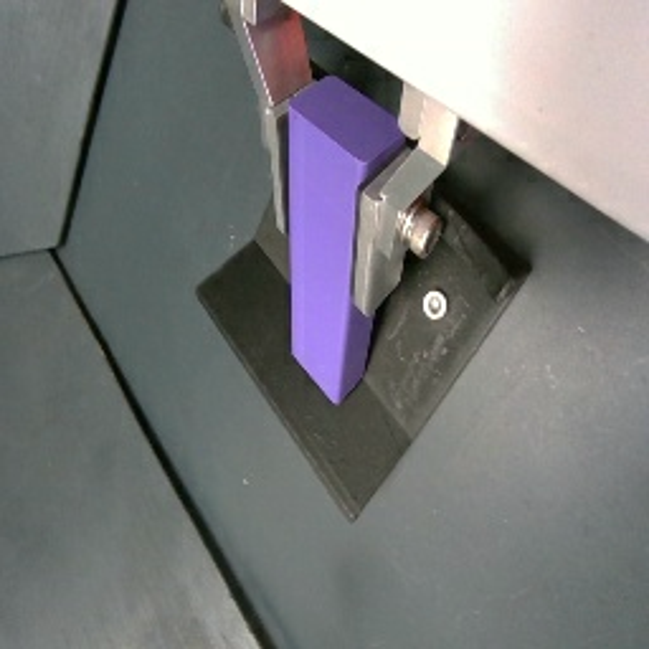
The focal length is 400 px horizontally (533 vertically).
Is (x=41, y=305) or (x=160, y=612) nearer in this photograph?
(x=160, y=612)

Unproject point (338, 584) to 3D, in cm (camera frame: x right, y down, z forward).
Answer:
(1.2, 11.1, 22.5)

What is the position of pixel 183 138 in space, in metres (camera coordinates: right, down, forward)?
(-0.087, -0.092, 0.258)

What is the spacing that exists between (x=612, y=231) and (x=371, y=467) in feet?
0.39

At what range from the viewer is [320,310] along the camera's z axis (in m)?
0.16

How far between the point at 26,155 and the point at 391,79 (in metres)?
0.29

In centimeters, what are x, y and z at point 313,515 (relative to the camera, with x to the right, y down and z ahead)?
(-0.2, 8.4, 23.0)

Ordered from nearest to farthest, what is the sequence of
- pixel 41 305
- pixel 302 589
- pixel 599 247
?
pixel 599 247 < pixel 302 589 < pixel 41 305

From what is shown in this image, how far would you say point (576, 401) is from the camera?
0.16m

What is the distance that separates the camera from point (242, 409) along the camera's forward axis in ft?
0.82

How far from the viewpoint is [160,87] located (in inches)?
10.44

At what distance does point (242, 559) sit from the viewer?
264mm

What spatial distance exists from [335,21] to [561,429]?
0.479ft

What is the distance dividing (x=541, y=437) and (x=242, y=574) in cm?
19.8

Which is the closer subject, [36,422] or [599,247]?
[599,247]

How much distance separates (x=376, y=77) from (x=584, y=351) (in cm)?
12.8

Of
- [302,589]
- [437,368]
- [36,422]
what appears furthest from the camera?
[36,422]

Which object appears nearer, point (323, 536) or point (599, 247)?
point (599, 247)

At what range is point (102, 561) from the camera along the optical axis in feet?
0.86

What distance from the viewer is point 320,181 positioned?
0.419 feet

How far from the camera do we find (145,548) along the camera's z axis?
266mm

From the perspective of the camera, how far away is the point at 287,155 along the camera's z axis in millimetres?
141

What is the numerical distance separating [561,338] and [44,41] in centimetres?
34.9
